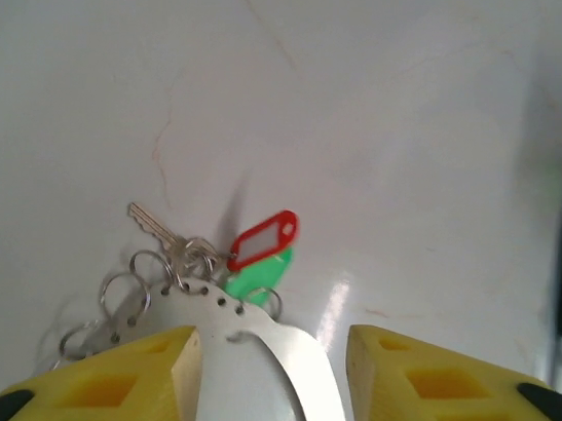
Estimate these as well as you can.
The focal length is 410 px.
Is the camera more than 50 cm away from the green tag at x=255, y=276? nope
Is the red tag at x=265, y=238 at less than 38 cm from the camera? yep
What distance separates the red tag at x=265, y=238 from the green tag at x=255, y=276? A rough figure will do. 3 cm
Identify the one closer to the camera: the bare metal key at x=148, y=221 or pixel x=366, y=297. the bare metal key at x=148, y=221
Under 30 cm from the camera, pixel x=225, y=31? yep
Estimate depth: pixel x=246, y=261. A rough figure will do. 19 cm
Is pixel x=179, y=297 at a shallower depth than pixel x=384, y=94? yep
how far is the bare metal key at x=148, y=221 from pixel x=225, y=31 in real life
A rough figure will do. 12 cm
